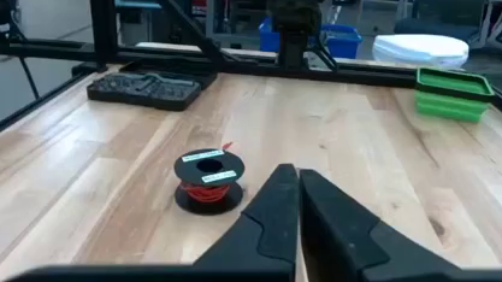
State the lateral offset of the small black spool with respect to the gripper tips.
(a) right 6.8 cm
(b) left 6.8 cm
b
How much approach distance remains between the fingertips and the small black spool?
(a) 61.1 cm
(b) 24.2 cm
(c) 38.5 cm
(d) 15.2 cm
b
